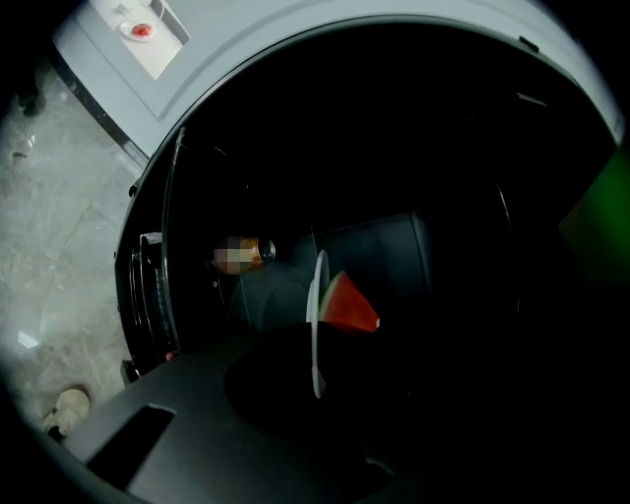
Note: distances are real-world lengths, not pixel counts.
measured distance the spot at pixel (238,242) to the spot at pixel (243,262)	4.1 centimetres
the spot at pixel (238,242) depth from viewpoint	27.9 centimetres
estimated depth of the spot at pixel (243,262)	27.7 centimetres
